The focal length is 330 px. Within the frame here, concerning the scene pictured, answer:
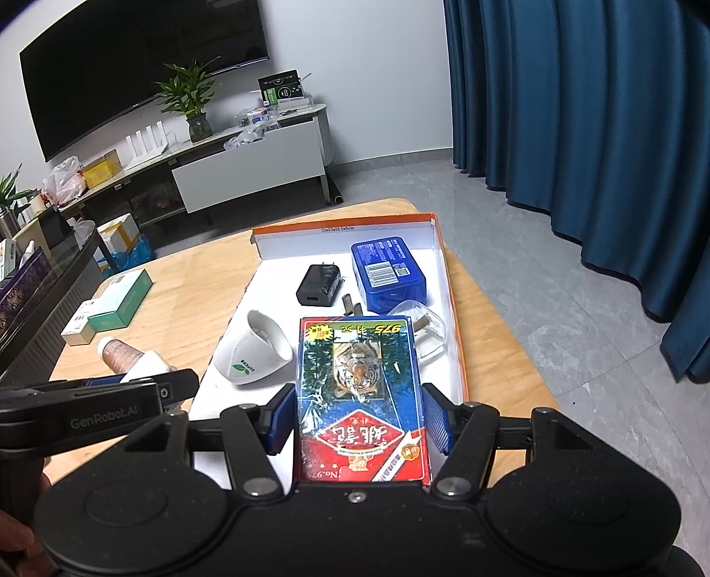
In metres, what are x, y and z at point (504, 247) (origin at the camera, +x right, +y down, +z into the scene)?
(0.511, -0.228, 1.050)

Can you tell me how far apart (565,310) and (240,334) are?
0.87 meters

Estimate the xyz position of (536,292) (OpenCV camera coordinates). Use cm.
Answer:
(52.6, -6.1, 87.0)

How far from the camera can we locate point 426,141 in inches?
64.72

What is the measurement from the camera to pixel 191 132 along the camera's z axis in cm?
118.8

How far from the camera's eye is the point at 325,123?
128.9cm

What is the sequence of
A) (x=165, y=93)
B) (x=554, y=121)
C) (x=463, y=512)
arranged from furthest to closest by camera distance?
(x=165, y=93) → (x=554, y=121) → (x=463, y=512)

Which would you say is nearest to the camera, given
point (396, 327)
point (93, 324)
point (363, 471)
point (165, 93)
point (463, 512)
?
point (463, 512)

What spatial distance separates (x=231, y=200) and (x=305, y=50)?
0.90 metres

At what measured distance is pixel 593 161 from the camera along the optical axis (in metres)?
0.77

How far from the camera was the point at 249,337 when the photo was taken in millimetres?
240

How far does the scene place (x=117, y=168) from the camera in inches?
49.73

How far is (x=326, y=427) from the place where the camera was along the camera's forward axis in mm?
127

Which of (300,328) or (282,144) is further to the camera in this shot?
(282,144)

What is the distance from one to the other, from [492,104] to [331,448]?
59.02 inches

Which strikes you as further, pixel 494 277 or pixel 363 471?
pixel 494 277

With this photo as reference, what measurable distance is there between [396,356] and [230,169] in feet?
4.13

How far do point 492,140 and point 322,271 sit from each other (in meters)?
1.31

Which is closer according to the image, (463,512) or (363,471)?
(463,512)

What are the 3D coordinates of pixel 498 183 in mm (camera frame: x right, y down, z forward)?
(656, -600, 1351)

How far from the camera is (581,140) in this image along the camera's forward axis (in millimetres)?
775

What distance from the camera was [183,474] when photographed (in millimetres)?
55

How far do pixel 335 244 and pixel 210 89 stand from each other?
4.577 ft
